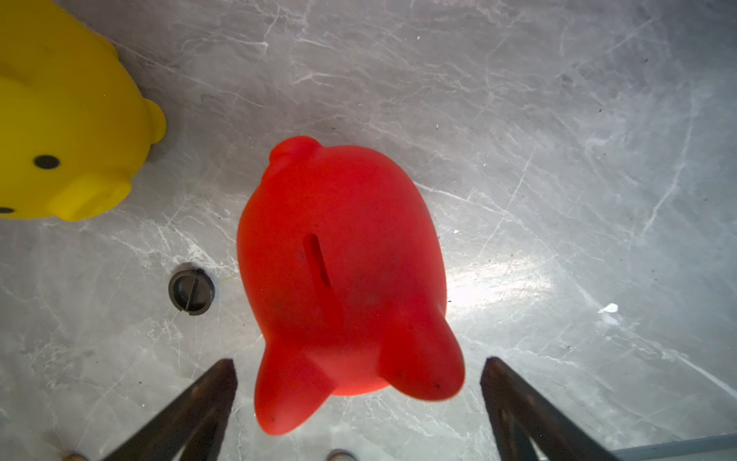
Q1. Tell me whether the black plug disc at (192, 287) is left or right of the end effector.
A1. The answer is left.

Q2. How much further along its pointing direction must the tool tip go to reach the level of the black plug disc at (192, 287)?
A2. Roughly 98 mm.

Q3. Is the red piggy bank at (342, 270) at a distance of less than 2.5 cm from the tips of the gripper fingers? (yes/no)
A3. No.

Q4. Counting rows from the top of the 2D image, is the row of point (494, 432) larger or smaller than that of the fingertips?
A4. The row number is larger for point (494, 432).

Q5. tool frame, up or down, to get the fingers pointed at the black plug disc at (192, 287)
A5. The gripper should go down.

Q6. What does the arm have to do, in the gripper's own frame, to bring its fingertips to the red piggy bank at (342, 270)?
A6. You'd move 7 mm to the left, 32 mm up and 16 mm forward.

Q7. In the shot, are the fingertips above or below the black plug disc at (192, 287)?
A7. In the shot, the fingertips are below the black plug disc at (192, 287).

